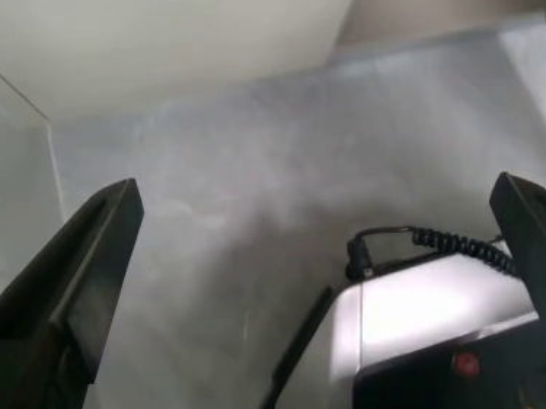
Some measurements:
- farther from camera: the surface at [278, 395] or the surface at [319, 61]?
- The surface at [319, 61].
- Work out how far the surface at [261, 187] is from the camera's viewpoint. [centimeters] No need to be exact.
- 77 cm.
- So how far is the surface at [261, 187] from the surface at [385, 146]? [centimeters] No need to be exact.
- 22 cm.
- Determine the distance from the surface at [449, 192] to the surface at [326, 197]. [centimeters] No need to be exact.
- 21 cm.
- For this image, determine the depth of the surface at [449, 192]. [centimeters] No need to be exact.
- 80 cm.
